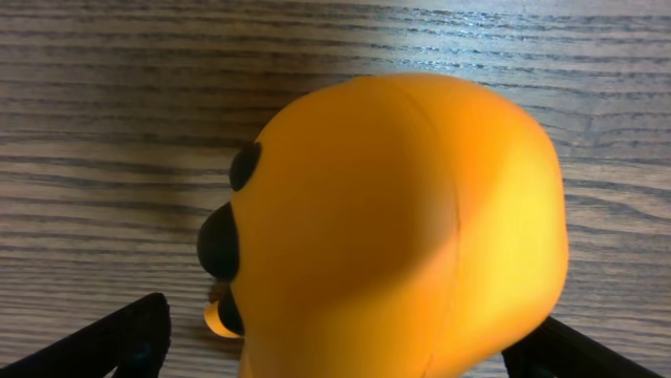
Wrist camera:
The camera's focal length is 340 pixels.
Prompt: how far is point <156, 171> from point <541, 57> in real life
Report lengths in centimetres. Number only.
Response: 11.8

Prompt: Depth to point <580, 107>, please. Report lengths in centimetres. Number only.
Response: 9.7

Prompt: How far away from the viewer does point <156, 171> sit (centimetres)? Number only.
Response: 10.7

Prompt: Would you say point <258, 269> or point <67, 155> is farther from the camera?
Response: point <67, 155>

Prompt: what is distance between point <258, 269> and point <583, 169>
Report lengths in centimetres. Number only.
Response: 10.1

